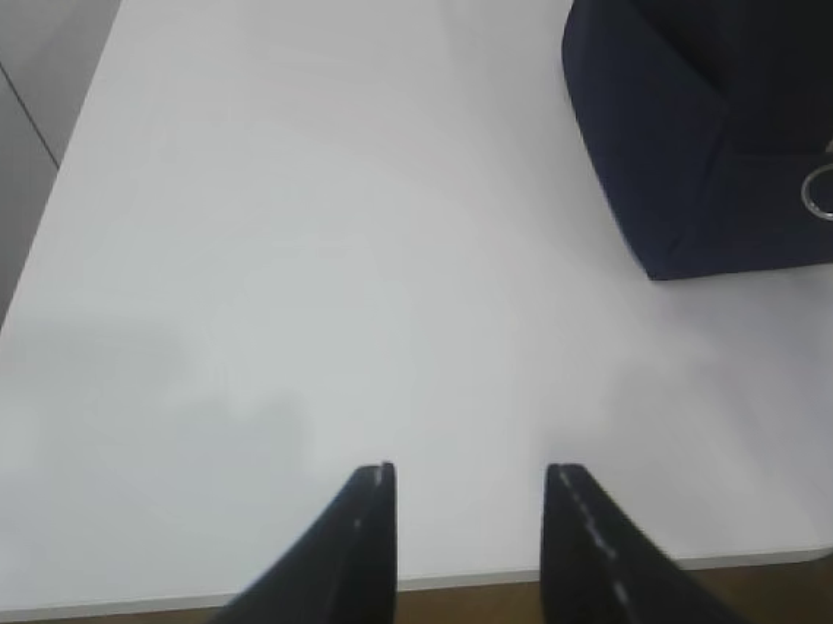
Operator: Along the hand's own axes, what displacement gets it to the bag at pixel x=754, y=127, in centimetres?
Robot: 12.8 cm right, 4.0 cm up, 23.1 cm forward
